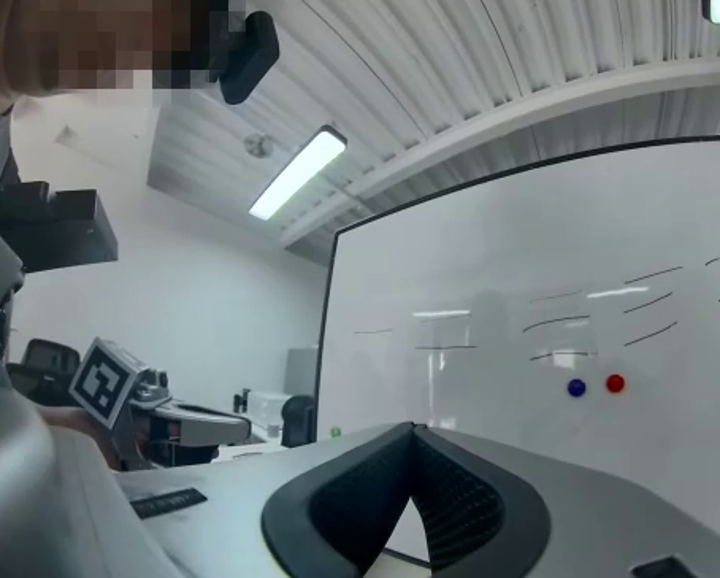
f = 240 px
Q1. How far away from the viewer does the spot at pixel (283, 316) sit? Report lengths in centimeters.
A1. Seen from the camera, the spot at pixel (283, 316) lies at a depth of 300.7 cm.

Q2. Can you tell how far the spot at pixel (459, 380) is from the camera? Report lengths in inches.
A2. The spot at pixel (459, 380) lies at roughly 16.7 in from the camera.

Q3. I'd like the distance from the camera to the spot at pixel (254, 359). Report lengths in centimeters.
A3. From the viewpoint of this photo, the spot at pixel (254, 359) is 267.6 cm away.

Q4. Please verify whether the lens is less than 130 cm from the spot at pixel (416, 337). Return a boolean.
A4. true

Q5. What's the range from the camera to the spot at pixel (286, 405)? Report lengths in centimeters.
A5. From the lens, the spot at pixel (286, 405) is about 134.7 cm away.

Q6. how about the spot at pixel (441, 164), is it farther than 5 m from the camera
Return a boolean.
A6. false

